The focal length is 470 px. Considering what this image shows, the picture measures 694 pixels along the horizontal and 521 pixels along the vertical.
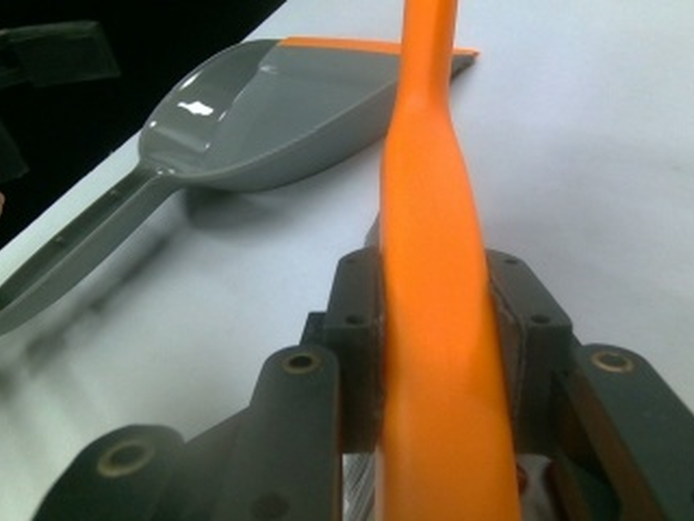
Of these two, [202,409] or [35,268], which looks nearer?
[202,409]

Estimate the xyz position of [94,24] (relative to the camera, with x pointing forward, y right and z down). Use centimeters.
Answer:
(21.6, -11.1, -10.4)

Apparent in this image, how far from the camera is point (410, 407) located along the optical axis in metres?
0.075

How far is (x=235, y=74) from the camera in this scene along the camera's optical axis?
335mm

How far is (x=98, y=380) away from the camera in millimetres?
220

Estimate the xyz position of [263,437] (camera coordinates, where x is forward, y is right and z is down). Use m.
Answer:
(0.056, -0.010, 0.021)

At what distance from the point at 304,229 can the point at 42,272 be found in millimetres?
121

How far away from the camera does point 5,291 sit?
23.0 centimetres

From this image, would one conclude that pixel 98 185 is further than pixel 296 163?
Yes

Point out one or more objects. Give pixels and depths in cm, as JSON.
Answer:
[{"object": "brush", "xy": [437, 302], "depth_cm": 8.3}]

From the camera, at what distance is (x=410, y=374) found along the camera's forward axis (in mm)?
78

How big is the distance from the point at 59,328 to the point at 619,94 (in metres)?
0.291

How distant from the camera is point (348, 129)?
0.703 feet

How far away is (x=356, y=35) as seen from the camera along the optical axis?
0.314 meters

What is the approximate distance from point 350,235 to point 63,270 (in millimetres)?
134

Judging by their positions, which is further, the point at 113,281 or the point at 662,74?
the point at 113,281

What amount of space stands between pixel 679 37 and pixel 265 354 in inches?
8.07

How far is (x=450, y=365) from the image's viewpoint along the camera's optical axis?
0.077 m
